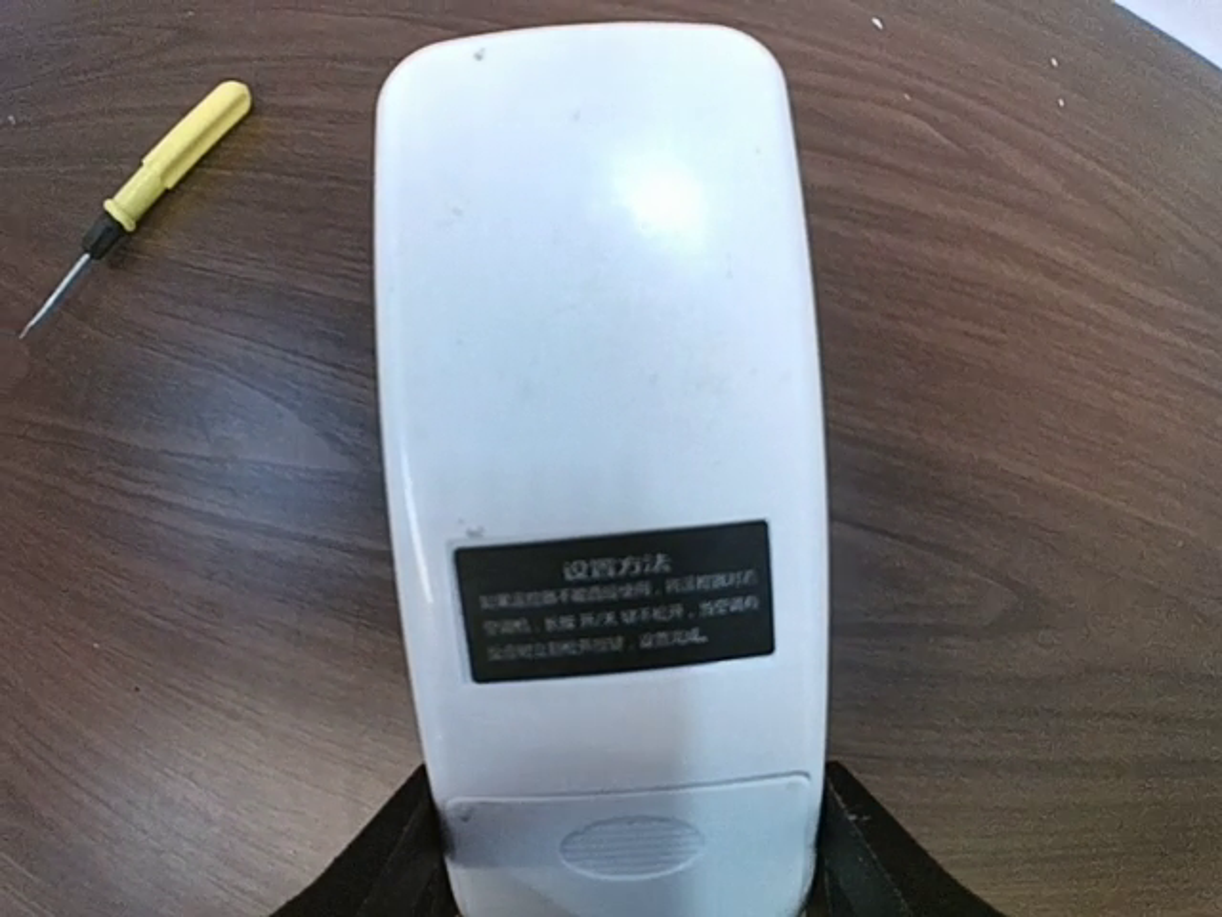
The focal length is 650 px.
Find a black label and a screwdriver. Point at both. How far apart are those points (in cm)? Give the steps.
Black label: at (676, 597), depth ≈ 7.3 cm
Screwdriver: at (226, 104), depth ≈ 21.7 cm
Offset in the image plane ≈ 24.5 cm
Depth offset = 21.7 - 7.3 = 14.4 cm
Total distance = sqrt(offset in the image plane^2 + depth offset^2) = sqrt(24.5^2 + 14.4^2) = 28.4 cm
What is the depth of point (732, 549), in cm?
7.3
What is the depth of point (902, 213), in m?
0.222
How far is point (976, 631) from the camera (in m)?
0.185
